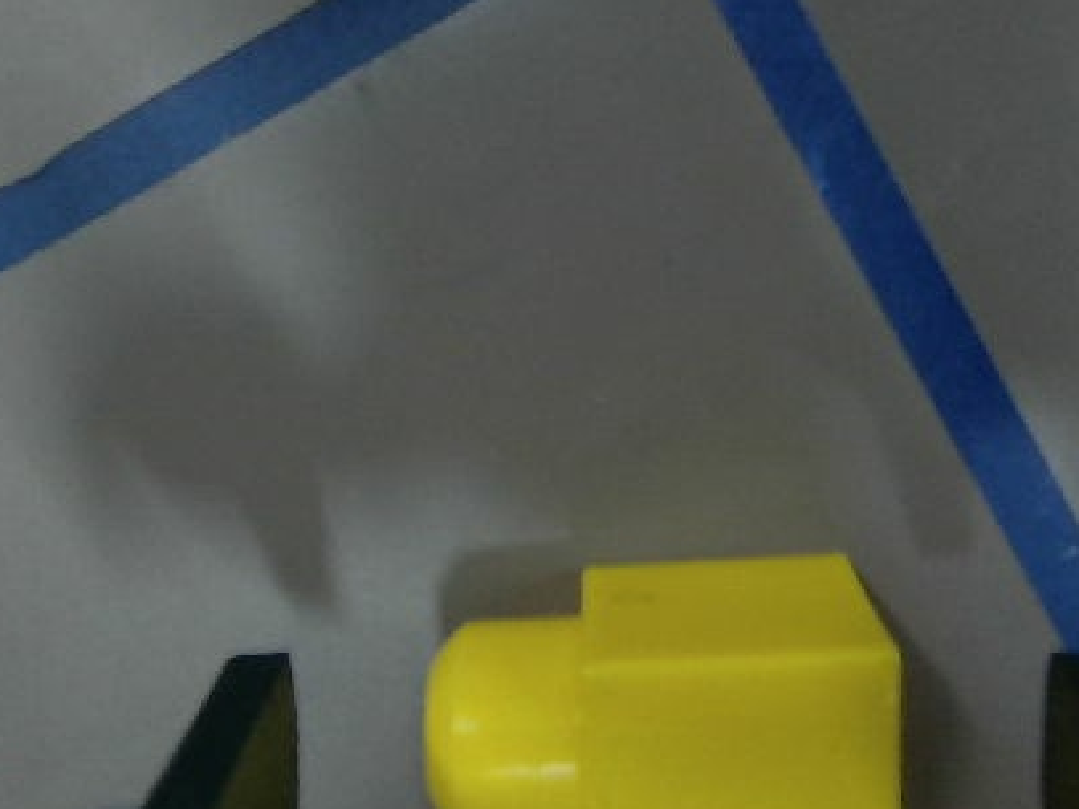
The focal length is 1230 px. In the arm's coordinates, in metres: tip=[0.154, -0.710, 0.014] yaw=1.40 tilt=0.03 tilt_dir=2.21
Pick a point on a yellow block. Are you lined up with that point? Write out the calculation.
Yellow block: pixel (709, 720)
Spot straight below the gripper: (677, 674)
Offset right in the image ≈ 0.002 m
Offset up in the image ≈ 0.001 m
Image right, in the arm's axes = (cos(yaw), sin(yaw)) = (cos(1.40), sin(1.40)) = (0.170, 0.985)
Image up, in the arm's axes = (-sin(yaw), cos(yaw)) = (-0.985, 0.170)
Move = offset right × image right + offset up × image up = 0.002 × (0.170, 0.985) + 0.001 × (-0.985, 0.170) = (-0.001, 0.002) m
Target = tip + move = (0.154, -0.710) + (-0.001, 0.002) = (0.153, -0.708) m
Distance to move = √((-0.001)² + 0.002²) = 0.002 m
Lined up (within 0.02 m)? 0.002 < 0.02, so yes
